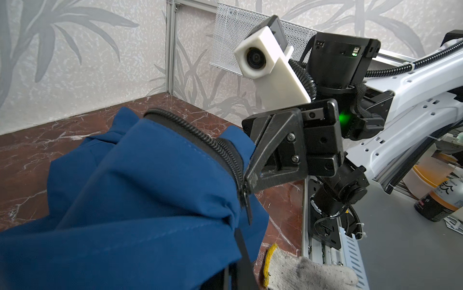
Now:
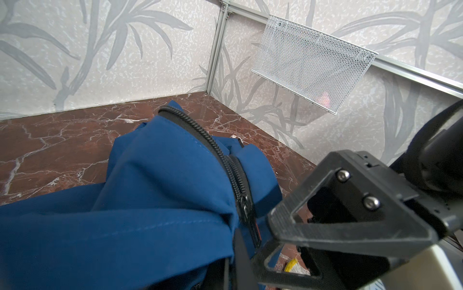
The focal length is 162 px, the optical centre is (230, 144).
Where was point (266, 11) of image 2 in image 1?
[215, 1]
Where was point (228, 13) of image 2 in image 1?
[177, 5]
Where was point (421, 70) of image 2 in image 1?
hidden
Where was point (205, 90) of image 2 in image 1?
[167, 91]
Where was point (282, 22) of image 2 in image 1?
[232, 9]
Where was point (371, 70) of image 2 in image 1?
hidden
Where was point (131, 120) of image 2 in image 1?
[78, 136]
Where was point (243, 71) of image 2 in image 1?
[203, 66]
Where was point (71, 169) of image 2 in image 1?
[1, 209]
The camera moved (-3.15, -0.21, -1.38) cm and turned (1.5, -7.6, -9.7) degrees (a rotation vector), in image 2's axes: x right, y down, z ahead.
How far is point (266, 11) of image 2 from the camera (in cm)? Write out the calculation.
In image 1: (215, 1)
Lens distortion: small, but non-square pixels can throw off triangulation
Estimated depth ≈ 65.3 cm
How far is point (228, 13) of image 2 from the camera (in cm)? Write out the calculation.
In image 1: (177, 5)
Lens distortion: small, but non-square pixels can throw off triangulation
Estimated depth ≈ 72.5 cm
